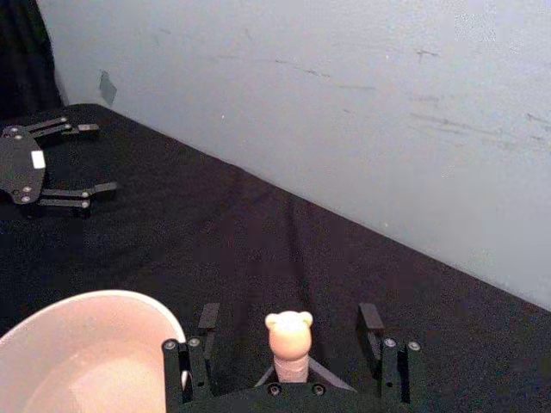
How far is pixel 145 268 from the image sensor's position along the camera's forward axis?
37.8 centimetres

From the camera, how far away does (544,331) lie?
33.5 centimetres

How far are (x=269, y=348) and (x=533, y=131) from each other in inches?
12.16

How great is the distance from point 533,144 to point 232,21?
1.226 feet

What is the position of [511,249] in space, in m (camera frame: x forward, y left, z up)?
(0.360, -0.255, -0.046)

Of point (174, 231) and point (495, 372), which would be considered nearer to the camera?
point (495, 372)

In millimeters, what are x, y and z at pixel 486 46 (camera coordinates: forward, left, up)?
(294, -187, 141)

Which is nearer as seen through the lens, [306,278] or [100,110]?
[306,278]

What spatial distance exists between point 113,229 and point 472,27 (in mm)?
442

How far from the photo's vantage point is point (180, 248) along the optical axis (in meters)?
0.407

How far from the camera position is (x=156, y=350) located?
0.264m

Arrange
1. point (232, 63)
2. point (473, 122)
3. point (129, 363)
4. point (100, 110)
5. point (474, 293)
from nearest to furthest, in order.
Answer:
point (129, 363) → point (473, 122) → point (474, 293) → point (232, 63) → point (100, 110)

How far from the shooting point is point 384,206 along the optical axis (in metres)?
0.433

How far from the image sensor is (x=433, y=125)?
1.154 feet

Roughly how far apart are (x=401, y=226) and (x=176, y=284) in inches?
11.10

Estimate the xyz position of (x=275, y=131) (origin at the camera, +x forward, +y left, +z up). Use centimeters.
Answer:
(48.7, -0.4, 10.8)

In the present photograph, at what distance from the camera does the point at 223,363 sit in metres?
0.295

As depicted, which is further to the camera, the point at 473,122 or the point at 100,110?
the point at 100,110

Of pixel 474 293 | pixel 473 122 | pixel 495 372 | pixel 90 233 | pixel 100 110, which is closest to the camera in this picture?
pixel 495 372

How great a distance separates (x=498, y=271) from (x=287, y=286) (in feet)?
0.783

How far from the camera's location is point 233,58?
474 mm

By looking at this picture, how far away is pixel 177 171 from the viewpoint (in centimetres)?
54.6

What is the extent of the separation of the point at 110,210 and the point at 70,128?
0.155 meters
